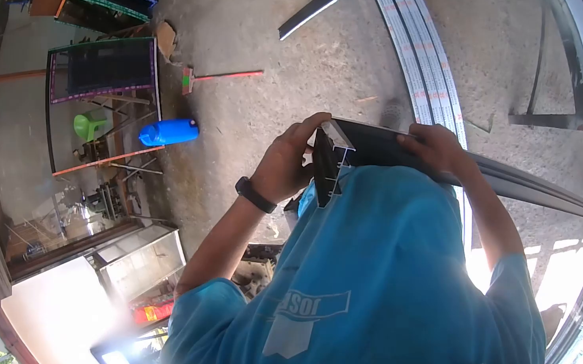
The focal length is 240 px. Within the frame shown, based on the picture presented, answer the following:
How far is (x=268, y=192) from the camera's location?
1.149 ft

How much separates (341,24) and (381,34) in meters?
0.25

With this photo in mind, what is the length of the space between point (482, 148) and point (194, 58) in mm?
2197

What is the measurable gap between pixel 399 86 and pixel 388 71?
108 millimetres

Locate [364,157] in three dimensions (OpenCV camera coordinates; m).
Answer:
(0.432, -0.148, 1.401)

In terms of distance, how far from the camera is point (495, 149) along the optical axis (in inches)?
38.86

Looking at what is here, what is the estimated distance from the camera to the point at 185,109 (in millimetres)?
1909

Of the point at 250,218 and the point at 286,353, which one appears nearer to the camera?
the point at 286,353

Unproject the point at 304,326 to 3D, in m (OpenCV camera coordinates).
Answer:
(0.011, 0.126, 0.185)

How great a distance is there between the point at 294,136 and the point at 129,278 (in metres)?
2.44

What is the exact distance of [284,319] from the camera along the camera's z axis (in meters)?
0.19

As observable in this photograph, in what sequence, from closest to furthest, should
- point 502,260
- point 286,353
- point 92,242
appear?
point 286,353 → point 502,260 → point 92,242

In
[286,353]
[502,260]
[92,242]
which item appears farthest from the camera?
[92,242]

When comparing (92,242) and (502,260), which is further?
(92,242)

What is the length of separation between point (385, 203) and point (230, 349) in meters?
0.25

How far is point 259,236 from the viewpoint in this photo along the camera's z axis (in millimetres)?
1838

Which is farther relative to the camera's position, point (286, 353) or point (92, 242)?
point (92, 242)

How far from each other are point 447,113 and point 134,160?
2.98m

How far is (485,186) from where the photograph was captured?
31.1cm

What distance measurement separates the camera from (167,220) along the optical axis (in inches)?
96.00

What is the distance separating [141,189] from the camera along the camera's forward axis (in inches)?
99.45

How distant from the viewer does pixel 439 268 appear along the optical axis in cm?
22.5

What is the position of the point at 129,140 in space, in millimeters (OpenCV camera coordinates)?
(-1943, -488, 2425)
